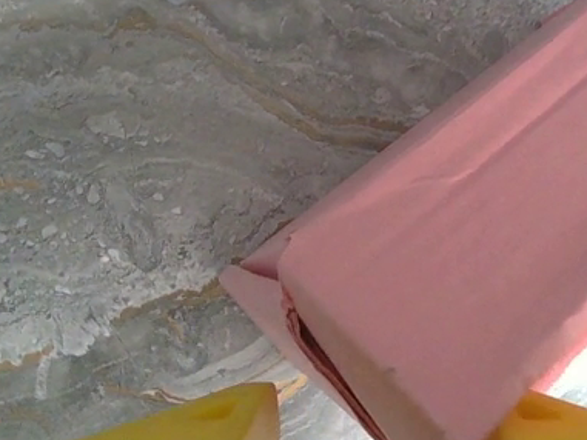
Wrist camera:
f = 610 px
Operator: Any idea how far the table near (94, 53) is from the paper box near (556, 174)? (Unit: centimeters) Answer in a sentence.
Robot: The table near (94, 53) and the paper box near (556, 174) are 14.7 cm apart.
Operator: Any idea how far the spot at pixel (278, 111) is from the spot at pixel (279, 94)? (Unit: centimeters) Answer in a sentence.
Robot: The spot at pixel (278, 111) and the spot at pixel (279, 94) are 0.6 cm apart.
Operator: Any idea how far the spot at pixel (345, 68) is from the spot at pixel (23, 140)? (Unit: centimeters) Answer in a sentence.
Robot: The spot at pixel (345, 68) and the spot at pixel (23, 140) are 10.2 cm apart.
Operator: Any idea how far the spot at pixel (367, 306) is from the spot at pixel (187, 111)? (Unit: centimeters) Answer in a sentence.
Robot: The spot at pixel (367, 306) and the spot at pixel (187, 111) are 12.5 cm apart.
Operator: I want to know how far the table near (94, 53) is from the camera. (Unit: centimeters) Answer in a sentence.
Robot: From the lens, the table near (94, 53) is about 18.7 cm away.
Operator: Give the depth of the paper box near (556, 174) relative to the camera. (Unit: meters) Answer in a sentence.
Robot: The paper box near (556, 174) sits 0.089 m from the camera.
